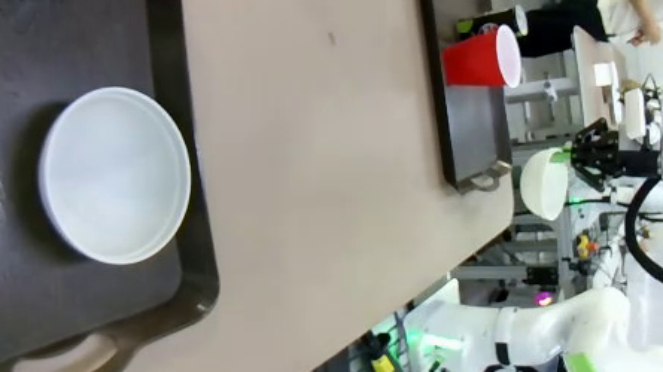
Does the red plastic cup at pixel (484, 58) surpass 4.5 cm in width? True or false?
True
The tray at pixel (5, 299) or the red plastic cup at pixel (484, 58), which one's closer?
tray
Roughly how far is the white bowl at pixel (113, 162) from the tray at pixel (5, 299) in the actual scene? (in centimetres) Digits only.
12.7
What's the depth to the white bowl at pixel (113, 162)? (in centimetres) Digits only.
36.1
